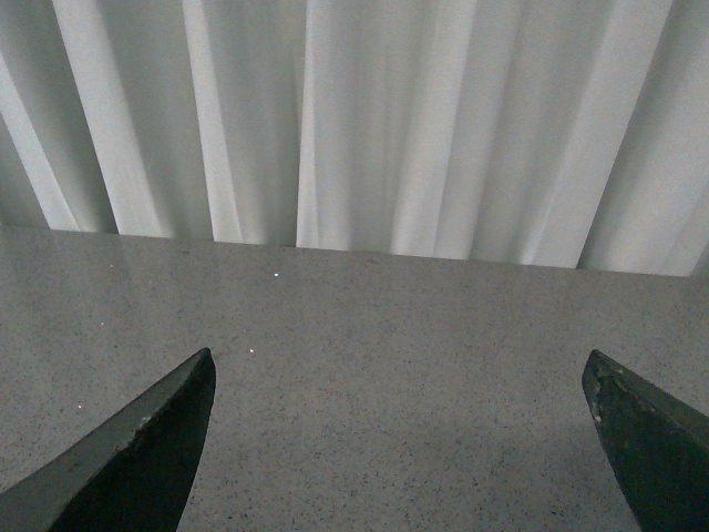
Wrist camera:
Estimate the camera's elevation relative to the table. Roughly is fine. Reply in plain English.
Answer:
The camera is at 333 mm.
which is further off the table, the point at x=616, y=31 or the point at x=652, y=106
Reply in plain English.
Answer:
It's the point at x=616, y=31.
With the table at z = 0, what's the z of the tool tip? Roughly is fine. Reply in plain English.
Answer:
I'd estimate 262 mm.
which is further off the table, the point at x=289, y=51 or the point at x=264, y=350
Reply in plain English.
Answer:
It's the point at x=289, y=51.
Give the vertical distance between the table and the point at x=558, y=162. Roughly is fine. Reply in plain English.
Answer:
Its height is 156 mm.
